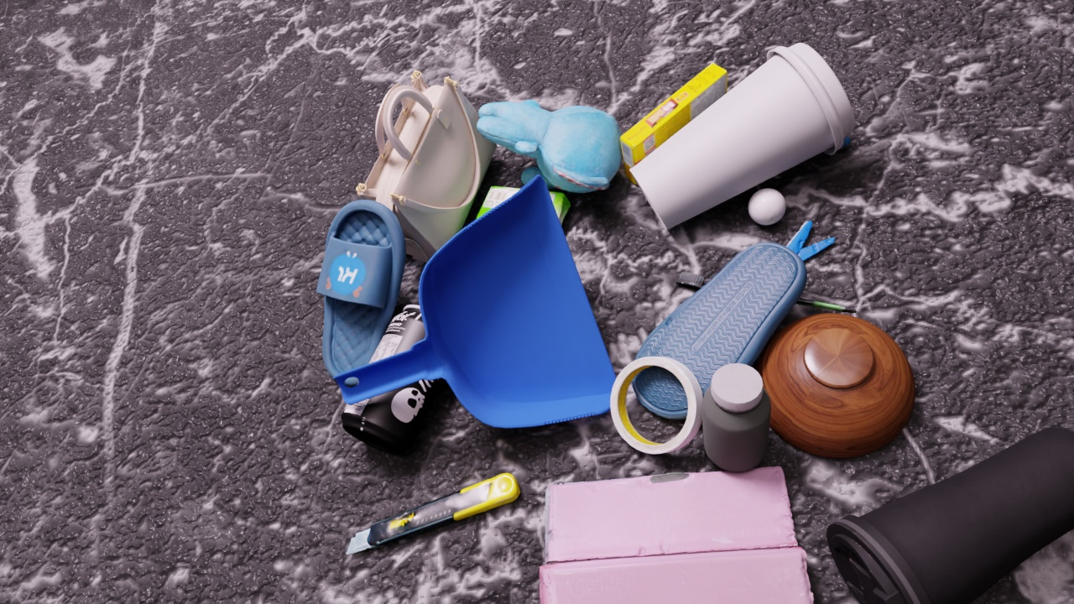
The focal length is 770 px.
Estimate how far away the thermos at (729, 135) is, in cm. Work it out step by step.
Edges: (636, 184), (839, 82)
Actual size parallel to the image plane: about 25.1 cm
Size in pixels = sqrt((839 - 636)^2 + (184 - 82)^2) = 227 px
Depth = focal length * actual size / size in pixels = 770 * 25.1 / 227 = 85.1 cm
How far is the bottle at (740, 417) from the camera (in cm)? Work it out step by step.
Edges: (736, 362), (736, 472)
Actual size parallel to the image plane: about 10.0 cm
Size in pixels = 472 - 362 = 110 px
Depth = focal length * actual size / size in pixels = 770 * 10.0 / 110 = 70.0 cm
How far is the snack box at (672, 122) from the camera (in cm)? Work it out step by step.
Edges: (722, 67), (623, 168)
Actual size parallel to the image plane: about 16.8 cm
Size in pixels = sqrt((722 - 623)^2 + (168 - 67)^2) = 141 px
Depth = focal length * actual size / size in pixels = 770 * 16.8 / 141 = 91.7 cm
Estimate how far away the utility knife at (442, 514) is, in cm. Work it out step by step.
Edges: (348, 545), (518, 483)
Actual size parallel to the image plane: about 18.1 cm
Size in pixels = sqrt((518 - 348)^2 + (545 - 483)^2) = 181 px
Depth = focal length * actual size / size in pixels = 770 * 18.1 / 181 = 77.0 cm
